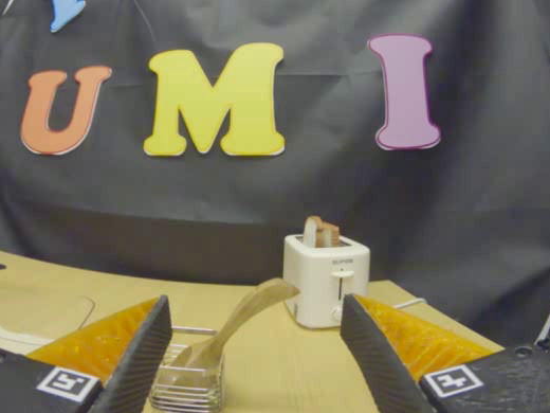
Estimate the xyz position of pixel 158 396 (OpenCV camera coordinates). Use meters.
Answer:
(-0.110, 0.221, 0.286)

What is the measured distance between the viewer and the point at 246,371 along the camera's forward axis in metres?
0.428

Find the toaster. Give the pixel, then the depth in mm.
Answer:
(325, 275), 551 mm

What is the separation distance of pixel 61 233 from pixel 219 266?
47.6cm

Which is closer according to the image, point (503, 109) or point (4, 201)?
point (503, 109)

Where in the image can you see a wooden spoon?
[237,322]

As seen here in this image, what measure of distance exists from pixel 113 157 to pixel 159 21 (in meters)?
0.456

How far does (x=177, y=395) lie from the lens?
0.287m

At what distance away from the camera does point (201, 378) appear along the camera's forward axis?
292 millimetres

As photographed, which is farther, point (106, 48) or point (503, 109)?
point (106, 48)

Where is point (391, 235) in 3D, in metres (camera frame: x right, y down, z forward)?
(0.267, 0.078, 0.766)

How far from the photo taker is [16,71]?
0.891m

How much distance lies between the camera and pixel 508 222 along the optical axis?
0.699m

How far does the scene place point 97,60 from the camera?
0.851 metres

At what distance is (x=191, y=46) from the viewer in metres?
0.791

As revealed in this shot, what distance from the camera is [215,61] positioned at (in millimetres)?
781

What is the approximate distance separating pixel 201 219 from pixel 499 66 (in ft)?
2.791

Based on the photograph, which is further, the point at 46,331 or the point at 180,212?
the point at 180,212

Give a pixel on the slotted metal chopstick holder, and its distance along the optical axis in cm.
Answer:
[189, 387], 28.9 cm

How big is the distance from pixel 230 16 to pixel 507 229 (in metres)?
0.923
